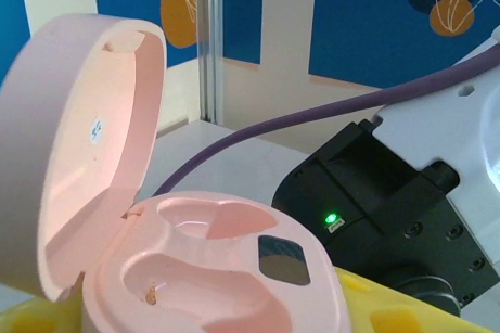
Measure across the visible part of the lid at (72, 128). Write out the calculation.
Physical span ≈ 3.9 cm
Edges: (19, 288), (110, 16)
Span in pixels = √((110 − 19)² + (288 − 16)²) = 287 px
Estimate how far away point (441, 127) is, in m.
0.159
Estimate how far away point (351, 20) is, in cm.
74.2
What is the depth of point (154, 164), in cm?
77.4
